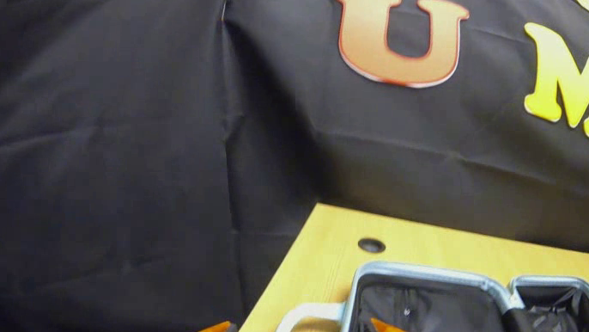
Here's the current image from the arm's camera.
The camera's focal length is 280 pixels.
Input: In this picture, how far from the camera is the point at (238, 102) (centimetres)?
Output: About 62.6 centimetres.
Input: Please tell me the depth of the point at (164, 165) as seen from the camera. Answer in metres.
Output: About 0.544 metres.
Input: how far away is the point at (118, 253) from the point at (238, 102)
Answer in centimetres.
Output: About 48.1 centimetres.
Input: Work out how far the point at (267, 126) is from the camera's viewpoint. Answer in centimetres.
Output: About 63.7 centimetres.
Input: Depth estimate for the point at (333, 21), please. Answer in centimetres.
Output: About 54.9 centimetres.
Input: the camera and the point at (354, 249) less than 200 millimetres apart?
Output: No.
